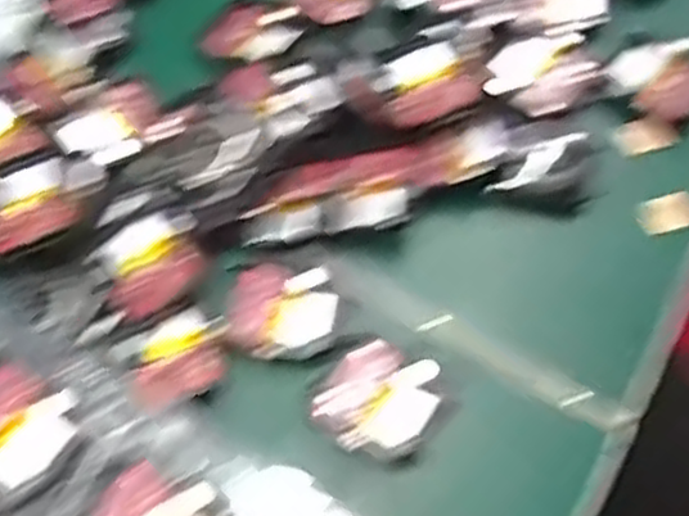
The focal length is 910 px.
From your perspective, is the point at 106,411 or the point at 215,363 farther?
the point at 215,363

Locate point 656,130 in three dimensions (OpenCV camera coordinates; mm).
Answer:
(133, -55, 402)

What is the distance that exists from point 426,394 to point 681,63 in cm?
18.9

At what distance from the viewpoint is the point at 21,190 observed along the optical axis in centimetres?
36.4

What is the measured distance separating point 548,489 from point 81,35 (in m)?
0.275

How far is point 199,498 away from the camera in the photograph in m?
0.283

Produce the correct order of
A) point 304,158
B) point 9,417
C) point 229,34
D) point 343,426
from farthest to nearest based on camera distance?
1. point 229,34
2. point 304,158
3. point 343,426
4. point 9,417

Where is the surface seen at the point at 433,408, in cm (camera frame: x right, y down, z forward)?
(3.2, 5.5, 34.3)

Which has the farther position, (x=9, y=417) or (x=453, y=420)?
(x=453, y=420)

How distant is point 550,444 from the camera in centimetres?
35.0

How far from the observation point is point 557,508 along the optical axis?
343 millimetres

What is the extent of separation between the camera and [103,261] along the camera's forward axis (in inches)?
13.86

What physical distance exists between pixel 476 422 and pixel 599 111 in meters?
0.149

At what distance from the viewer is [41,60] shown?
1.287 ft

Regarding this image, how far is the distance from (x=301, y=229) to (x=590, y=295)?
122mm

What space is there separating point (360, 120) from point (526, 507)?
0.162 meters

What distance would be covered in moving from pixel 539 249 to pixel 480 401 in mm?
71

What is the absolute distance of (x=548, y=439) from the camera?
0.350 metres

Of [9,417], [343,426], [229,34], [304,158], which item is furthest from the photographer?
[229,34]

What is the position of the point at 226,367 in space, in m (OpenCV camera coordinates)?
(-0.045, 0.042, 0.347)

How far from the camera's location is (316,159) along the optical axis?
37.4 cm

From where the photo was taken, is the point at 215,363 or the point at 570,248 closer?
the point at 215,363

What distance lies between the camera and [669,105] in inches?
15.89
